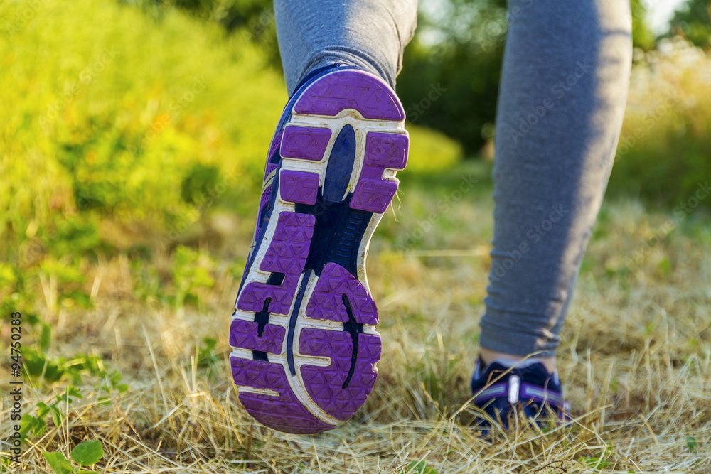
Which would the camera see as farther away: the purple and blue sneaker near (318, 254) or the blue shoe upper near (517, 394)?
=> the blue shoe upper
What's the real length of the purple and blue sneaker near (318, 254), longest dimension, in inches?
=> 10.6 in
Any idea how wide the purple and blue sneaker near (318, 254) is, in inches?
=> 3.3 in
